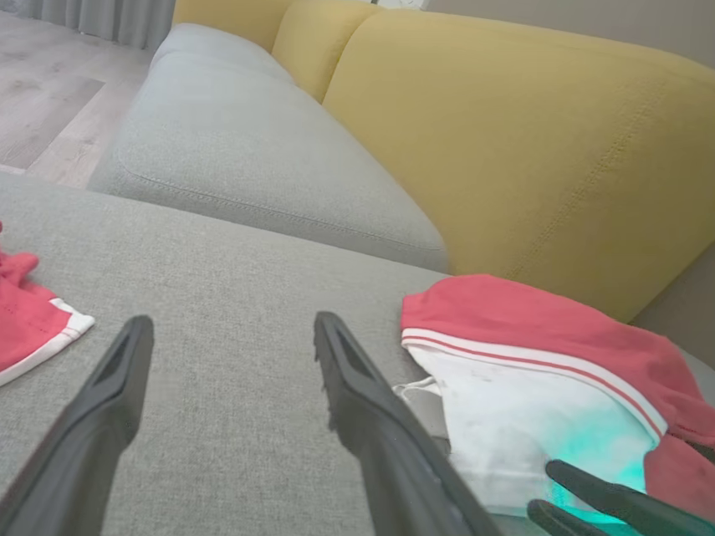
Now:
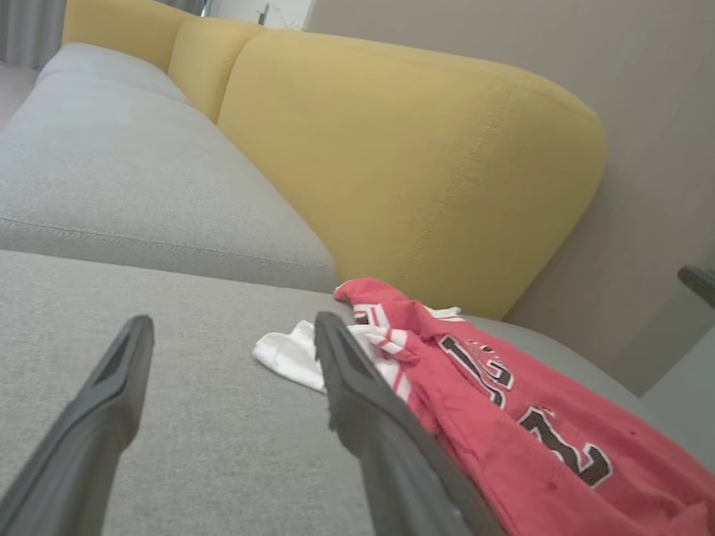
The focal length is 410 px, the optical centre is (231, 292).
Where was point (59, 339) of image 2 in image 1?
[224, 276]
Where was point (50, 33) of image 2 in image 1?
[160, 15]
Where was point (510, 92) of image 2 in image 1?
[667, 79]
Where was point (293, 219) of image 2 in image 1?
[406, 201]
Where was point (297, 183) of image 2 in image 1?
[408, 167]
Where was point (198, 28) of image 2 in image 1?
[308, 8]
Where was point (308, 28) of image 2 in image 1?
[427, 7]
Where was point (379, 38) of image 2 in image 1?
[509, 18]
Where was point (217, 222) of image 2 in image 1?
[335, 197]
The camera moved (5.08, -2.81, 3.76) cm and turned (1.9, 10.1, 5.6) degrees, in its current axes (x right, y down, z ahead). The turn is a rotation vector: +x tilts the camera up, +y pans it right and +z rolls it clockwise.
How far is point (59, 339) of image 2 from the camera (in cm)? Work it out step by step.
In image 1: (224, 276)
Lens distortion: small
Without the rotation = (224, 276) rotated by (-1.9, -10.1, -5.6) degrees = (150, 294)
Disparity in x = 150 - 59 = 91 px
Pixels from centre = 150 - 231 = -81 px
Depth = (focal length · move right - pixels from centre · move ahead) / disparity = (410 · 5.08 - (-81) · 3.76) / 91 = (2082.8 - (-304.56)) / 91 = 2387.36 / 91 = 26.2 cm
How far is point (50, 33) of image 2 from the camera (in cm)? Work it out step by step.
In image 1: (160, 15)
Lens distortion: small
Without the rotation = (160, 15) rotated by (-1.9, -10.1, -5.6) degrees = (57, 32)
Disparity in x = 57 - 50 = 7 px, too small to triangulate
Estimated depth ≈ 295.2 cm
